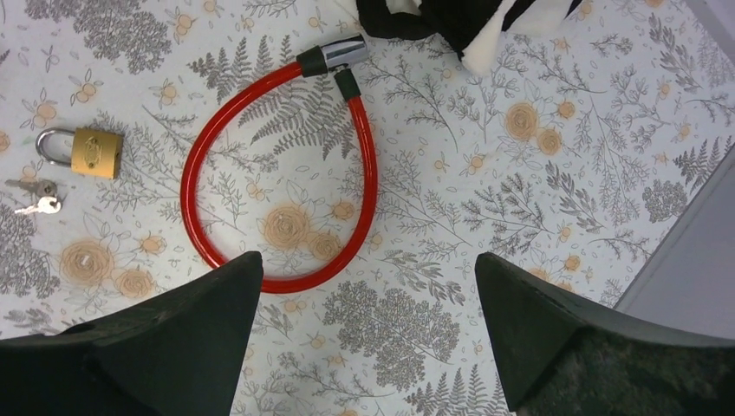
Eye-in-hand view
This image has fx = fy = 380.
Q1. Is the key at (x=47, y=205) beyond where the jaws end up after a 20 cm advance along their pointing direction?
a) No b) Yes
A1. a) No

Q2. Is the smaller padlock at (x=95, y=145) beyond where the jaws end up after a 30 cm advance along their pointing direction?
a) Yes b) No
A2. b) No

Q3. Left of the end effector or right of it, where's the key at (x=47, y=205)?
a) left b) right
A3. a) left

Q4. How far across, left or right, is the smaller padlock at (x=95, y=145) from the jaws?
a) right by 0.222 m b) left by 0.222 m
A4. b) left by 0.222 m

